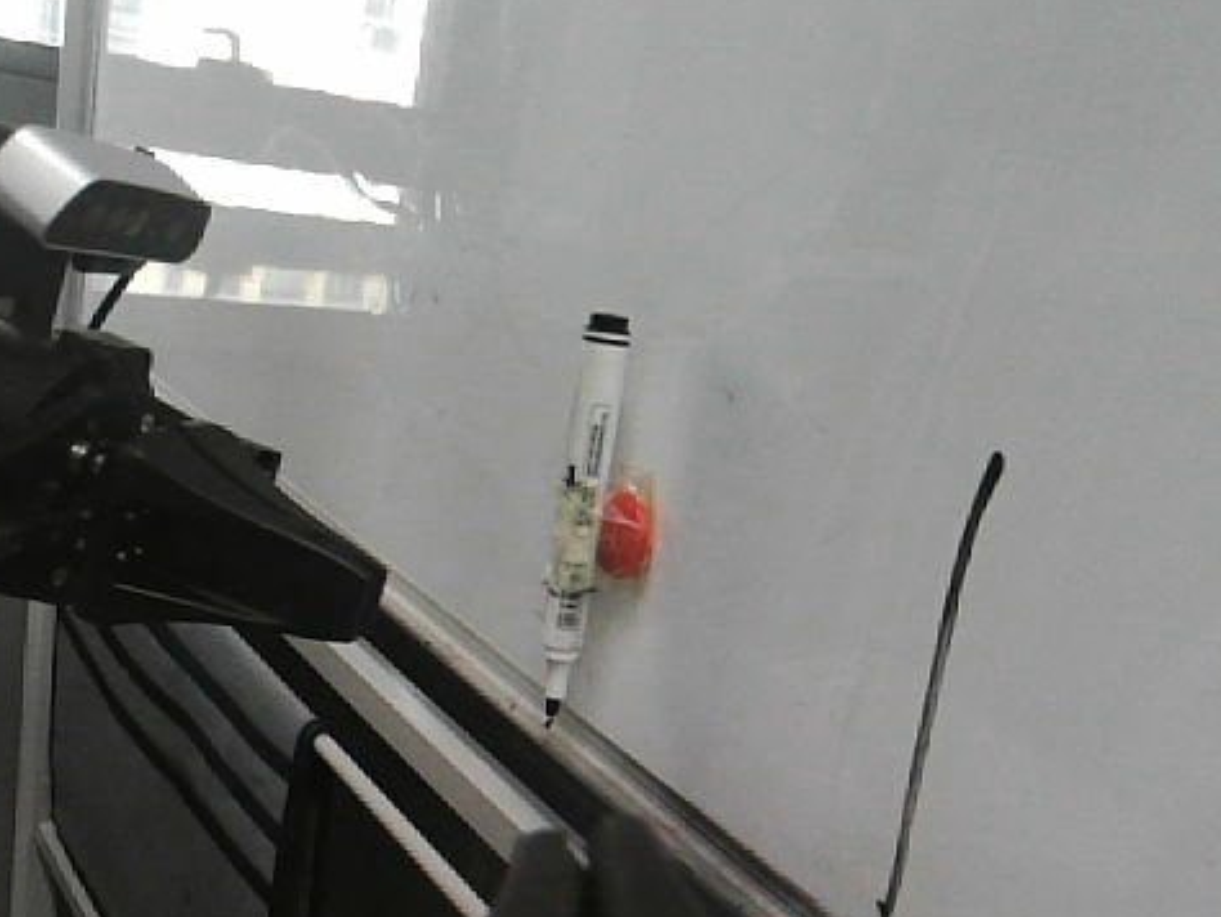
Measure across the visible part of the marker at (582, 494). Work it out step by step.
Physical span ≈ 14.0 cm
Edge pixels: (548, 725), (610, 315)
Span in pixels = √((610 − 548)² + (725 − 315)²) = 415 px
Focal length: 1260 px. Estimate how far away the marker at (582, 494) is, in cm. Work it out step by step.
Depth = focal length × physical span / span in pixels = 1260 × 14.0 / 415 = 42.5 cm
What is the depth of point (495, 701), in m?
0.487
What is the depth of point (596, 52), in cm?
42.3
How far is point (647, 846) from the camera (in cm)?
10.6
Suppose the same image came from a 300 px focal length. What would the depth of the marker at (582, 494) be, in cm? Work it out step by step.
Depth = focal length × physical span / span in pixels = 300 × 14.0 / 415 = 10.1 cm
